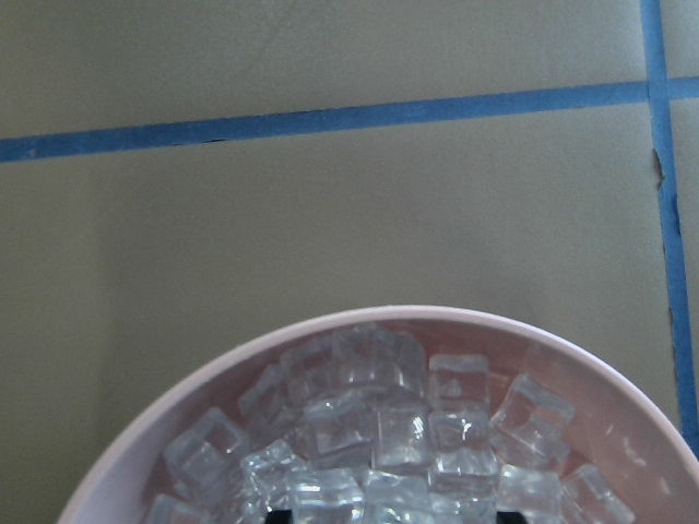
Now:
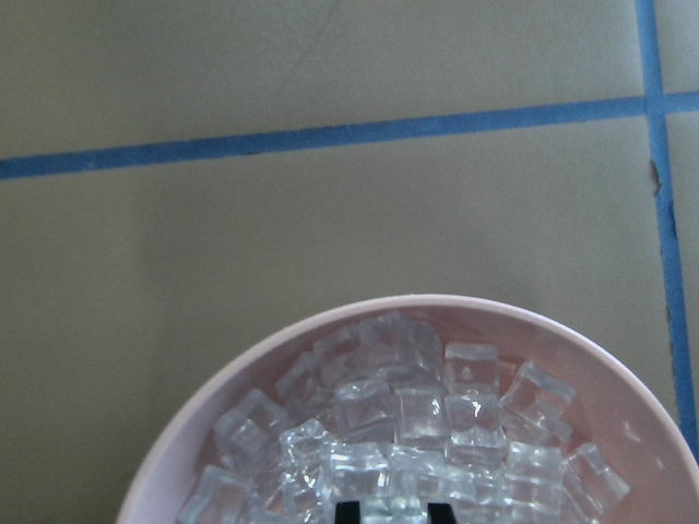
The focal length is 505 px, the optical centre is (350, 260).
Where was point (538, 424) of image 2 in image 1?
[533, 446]
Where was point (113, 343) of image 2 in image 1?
[59, 353]
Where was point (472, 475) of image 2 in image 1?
[459, 504]
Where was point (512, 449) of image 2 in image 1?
[504, 473]
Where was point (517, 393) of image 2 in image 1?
[509, 410]
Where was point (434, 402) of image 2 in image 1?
[416, 421]
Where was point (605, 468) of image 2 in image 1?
[606, 492]
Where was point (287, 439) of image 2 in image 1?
[249, 464]
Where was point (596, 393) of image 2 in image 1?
[599, 412]
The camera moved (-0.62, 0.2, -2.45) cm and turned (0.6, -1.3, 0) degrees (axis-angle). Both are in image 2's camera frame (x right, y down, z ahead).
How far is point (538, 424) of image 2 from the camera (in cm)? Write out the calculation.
Match in image 1: (533, 446)
Lens distortion: small
Corrected for the turn = (533, 446) rotated by (-0.6, 1.3, 0) degrees = (547, 454)
Parallax in y = 454 - 424 = 30 px
Pixels from centre = 454 - 260 = 194 px
Depth = (focal length * move down - pixels from centre * move ahead) / parallax = (505 * 0.2 - 194 * (-2.45)) / 30 = (101 - (-475.3)) / 30 = 576.3 / 30 = 19.2 cm
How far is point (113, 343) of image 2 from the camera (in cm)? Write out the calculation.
Match in image 1: (59, 353)
Lens distortion: small
Corrected for the turn = (59, 353) rotated by (-0.6, 1.3, 0) degrees = (74, 357)
Parallax in x = 74 - 113 = -39 px
Pixels from centre = 74 - 350 = -276 px
Depth = (focal length * move right - pixels from centre * move ahead) / parallax = (505 * (-0.62) - (-276) * (-2.45)) / (-39) = (-313.1 - 676.2) / (-39) = -989.3 / (-39) = 25.4 cm
